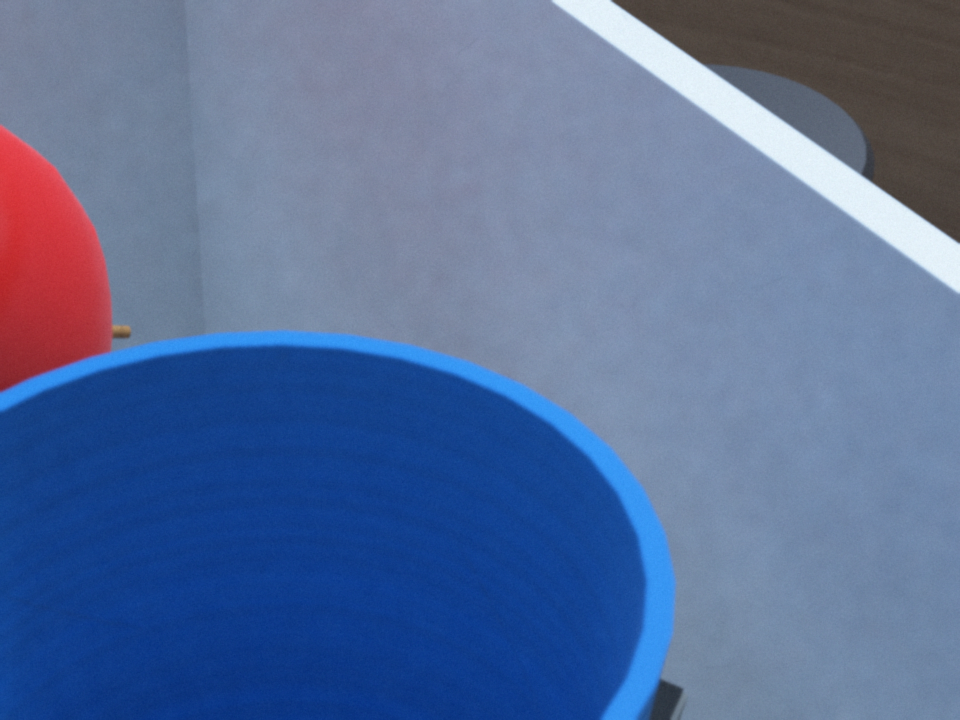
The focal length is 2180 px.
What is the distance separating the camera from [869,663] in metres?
0.355

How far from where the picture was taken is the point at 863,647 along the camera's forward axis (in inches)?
13.97

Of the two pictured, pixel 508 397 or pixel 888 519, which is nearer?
pixel 508 397

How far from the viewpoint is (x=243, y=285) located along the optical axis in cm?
52.6

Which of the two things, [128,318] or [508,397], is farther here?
[128,318]

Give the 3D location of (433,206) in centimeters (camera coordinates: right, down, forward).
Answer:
(-0.9, -3.0, 43.0)

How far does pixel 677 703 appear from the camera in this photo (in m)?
0.350

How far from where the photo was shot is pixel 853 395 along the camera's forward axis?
1.098 ft

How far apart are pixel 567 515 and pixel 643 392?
134 millimetres

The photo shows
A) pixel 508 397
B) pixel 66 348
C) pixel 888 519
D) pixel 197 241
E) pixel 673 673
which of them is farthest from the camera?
pixel 197 241

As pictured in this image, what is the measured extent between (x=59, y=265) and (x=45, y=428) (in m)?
0.119

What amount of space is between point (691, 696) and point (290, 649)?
0.140m

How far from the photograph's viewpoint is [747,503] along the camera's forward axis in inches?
14.56

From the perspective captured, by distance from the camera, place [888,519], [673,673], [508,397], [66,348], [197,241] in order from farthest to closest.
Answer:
[197,241]
[673,673]
[66,348]
[888,519]
[508,397]

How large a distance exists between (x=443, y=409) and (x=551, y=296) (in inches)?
5.52

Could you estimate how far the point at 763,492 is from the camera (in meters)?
0.365

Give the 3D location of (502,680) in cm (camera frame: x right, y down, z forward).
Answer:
(0.3, 4.0, 27.4)

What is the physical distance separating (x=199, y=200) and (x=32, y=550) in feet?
0.900

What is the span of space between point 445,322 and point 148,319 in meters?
0.127

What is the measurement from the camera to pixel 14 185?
0.376m

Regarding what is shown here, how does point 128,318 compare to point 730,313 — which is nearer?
point 730,313

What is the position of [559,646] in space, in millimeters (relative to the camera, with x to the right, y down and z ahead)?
(10, 34, 261)

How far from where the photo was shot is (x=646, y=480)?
1.298 ft
